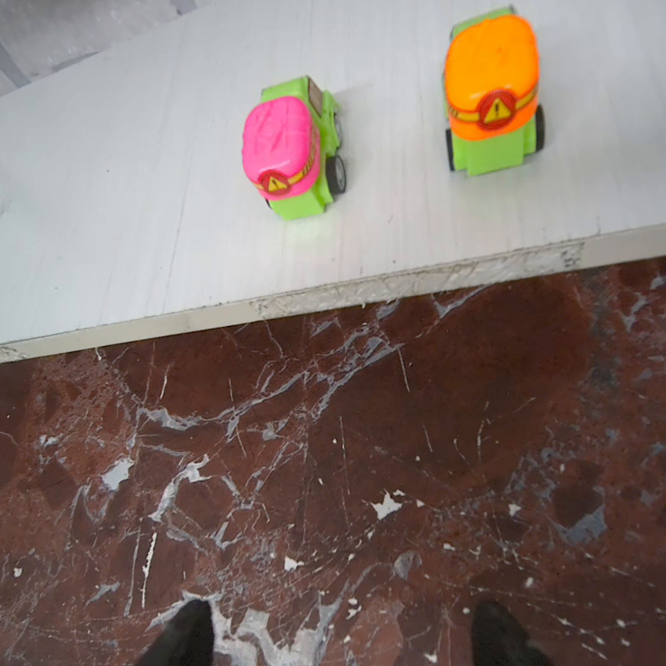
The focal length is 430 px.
**To bring the pink-and-green car at pixel (291, 133) horizontally closer to the orange-topped car at pixel (490, 74), is moving it leftward in the image the wrong way?**
yes

**Tallying items from right to left across the image, does the pink-and-green car at pixel (291, 133) get tallied before the orange-topped car at pixel (490, 74)?**
no

